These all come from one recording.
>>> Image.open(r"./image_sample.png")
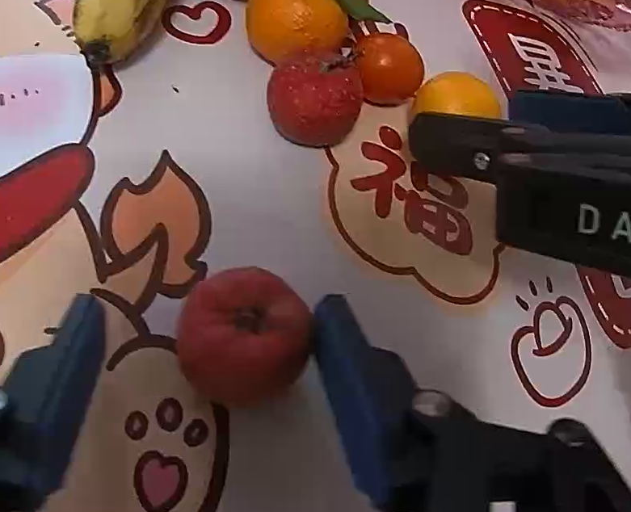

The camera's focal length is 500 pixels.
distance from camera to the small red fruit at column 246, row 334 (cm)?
11.0 centimeters.

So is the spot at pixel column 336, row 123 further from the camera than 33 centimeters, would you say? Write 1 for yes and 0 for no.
0

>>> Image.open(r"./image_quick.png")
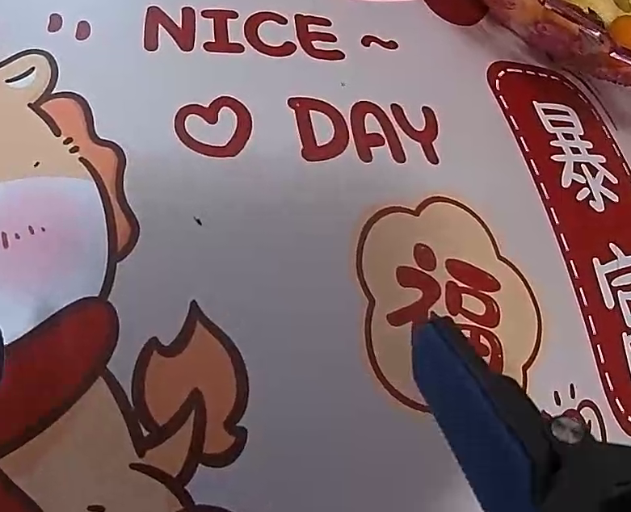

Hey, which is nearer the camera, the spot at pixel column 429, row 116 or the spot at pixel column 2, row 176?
The spot at pixel column 2, row 176.

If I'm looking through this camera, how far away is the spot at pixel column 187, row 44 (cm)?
19.6 centimeters.

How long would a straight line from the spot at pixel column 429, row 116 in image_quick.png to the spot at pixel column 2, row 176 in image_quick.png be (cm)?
18.1 centimeters.

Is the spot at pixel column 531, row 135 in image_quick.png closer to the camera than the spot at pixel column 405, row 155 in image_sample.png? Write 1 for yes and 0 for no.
0

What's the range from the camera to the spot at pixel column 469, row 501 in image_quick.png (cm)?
15.1 centimeters.

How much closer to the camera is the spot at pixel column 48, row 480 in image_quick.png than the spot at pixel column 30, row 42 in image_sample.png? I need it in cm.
4.4 centimeters.

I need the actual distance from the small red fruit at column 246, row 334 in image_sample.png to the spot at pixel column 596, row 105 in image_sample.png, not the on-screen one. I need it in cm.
15.3 centimeters.

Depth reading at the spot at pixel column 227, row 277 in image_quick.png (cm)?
15.7 centimeters.

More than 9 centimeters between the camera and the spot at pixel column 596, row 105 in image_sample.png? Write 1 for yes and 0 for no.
1

